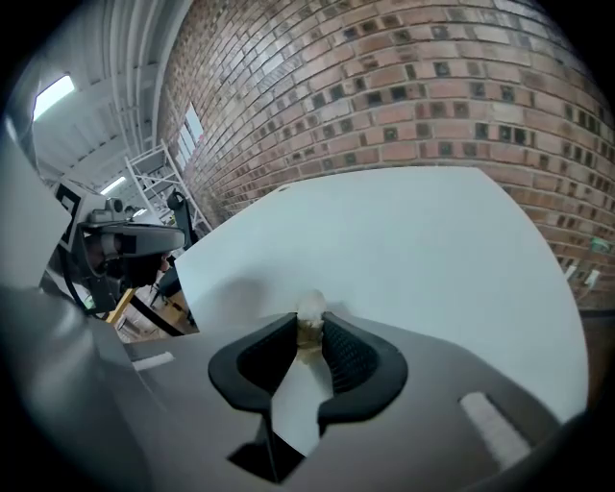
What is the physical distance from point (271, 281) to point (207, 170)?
1490 mm

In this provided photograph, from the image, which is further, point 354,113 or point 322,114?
point 322,114

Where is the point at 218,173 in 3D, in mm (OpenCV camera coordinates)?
(-772, -580, 1035)

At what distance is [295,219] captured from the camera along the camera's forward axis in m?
0.315

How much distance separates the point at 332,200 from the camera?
1.092 ft

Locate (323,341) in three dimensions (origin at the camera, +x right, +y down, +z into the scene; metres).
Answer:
(0.010, 0.078, 0.101)

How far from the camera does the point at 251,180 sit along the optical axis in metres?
0.872

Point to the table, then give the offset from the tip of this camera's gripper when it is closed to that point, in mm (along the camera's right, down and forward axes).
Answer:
(413,240), offset (135, -55, 50)

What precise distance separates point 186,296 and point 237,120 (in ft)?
2.896

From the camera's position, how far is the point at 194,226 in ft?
6.678

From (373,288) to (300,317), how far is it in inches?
2.93

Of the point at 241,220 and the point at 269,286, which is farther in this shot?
the point at 241,220

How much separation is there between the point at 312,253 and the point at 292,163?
0.587 m

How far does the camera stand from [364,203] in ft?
0.895

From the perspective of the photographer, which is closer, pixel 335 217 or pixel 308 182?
pixel 335 217

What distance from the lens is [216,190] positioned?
1.238 meters

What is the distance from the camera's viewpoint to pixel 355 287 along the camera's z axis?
0.451 ft

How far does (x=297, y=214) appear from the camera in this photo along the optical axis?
1.090ft
